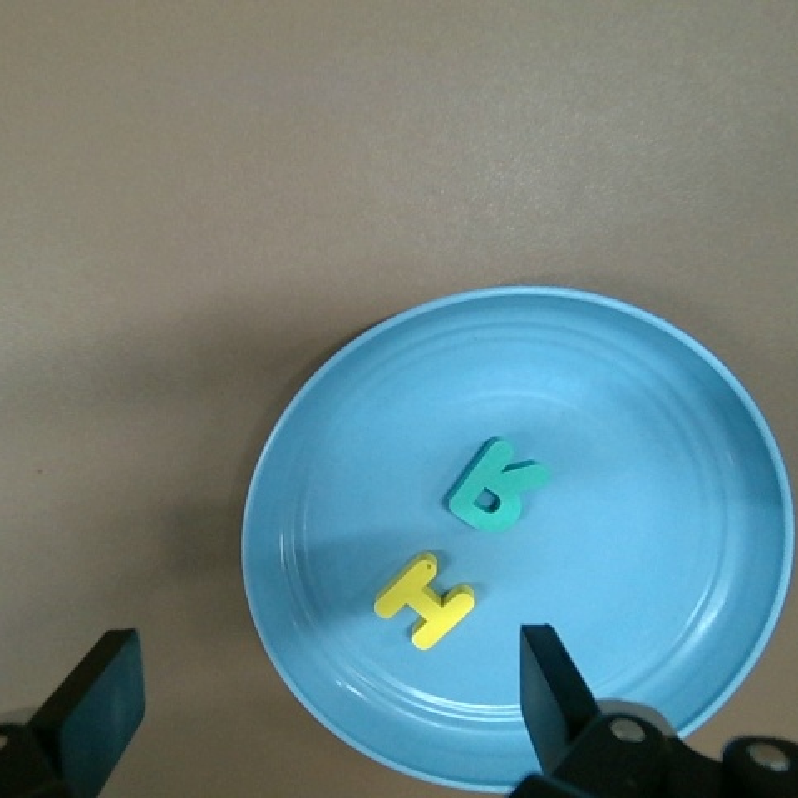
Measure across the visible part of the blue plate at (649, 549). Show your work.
Physical size ≈ 19.3 cm
Edges: (253, 611), (778, 450)
Apparent size = sqrt((778 - 253)^2 + (611 - 450)^2) = 549 px
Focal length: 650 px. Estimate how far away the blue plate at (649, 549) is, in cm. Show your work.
Depth = focal length * physical size / apparent size = 650 * 19.3 / 549 = 22.9 cm
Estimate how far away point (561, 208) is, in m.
0.227
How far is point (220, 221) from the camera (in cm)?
23.4
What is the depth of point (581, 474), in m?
0.243
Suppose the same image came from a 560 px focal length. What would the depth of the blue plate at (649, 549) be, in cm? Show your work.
Depth = focal length * physical size / apparent size = 560 * 19.3 / 549 = 19.7 cm
